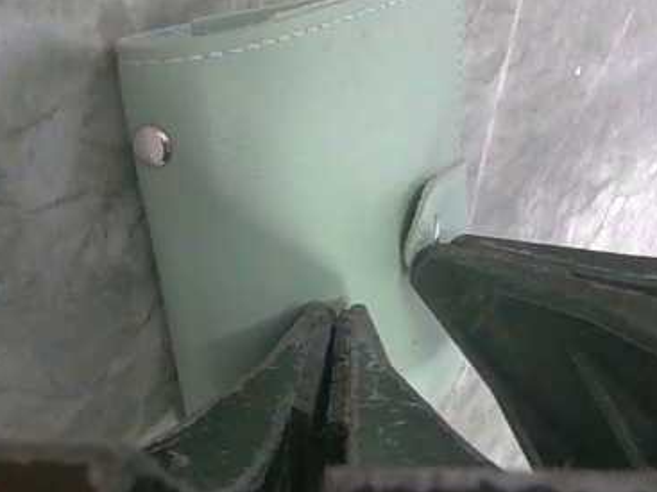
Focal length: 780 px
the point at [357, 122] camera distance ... 5.3 inches.
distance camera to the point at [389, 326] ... 6.4 inches.
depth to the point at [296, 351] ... 4.5 inches.
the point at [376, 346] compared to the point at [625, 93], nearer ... The point at [376, 346].
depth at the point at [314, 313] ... 5.3 inches.
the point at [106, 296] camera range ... 5.1 inches.
